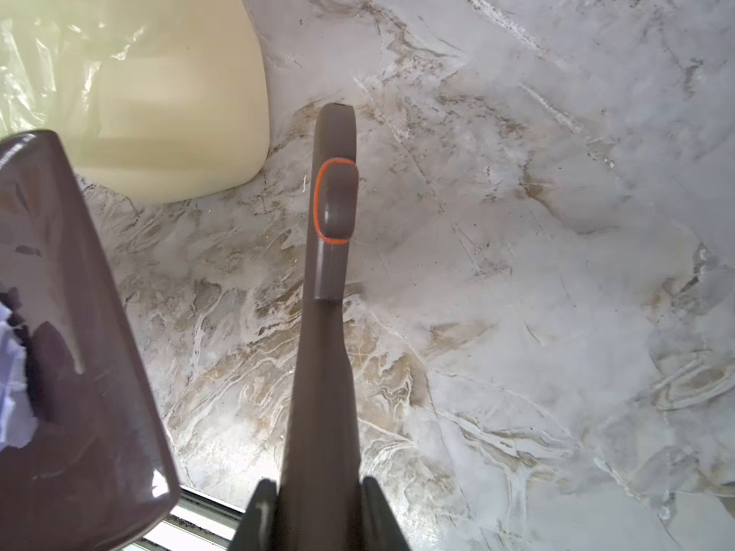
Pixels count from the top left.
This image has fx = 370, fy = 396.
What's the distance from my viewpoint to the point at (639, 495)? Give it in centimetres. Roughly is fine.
Approximately 31 cm.
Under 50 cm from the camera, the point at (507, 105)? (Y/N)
Y.
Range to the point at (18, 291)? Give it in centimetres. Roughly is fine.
Approximately 14 cm.
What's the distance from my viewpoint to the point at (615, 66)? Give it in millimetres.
Approximately 367 mm.
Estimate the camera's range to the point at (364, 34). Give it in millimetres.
Approximately 404 mm.
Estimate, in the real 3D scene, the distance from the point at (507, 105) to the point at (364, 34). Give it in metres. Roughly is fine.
Approximately 0.17 m.
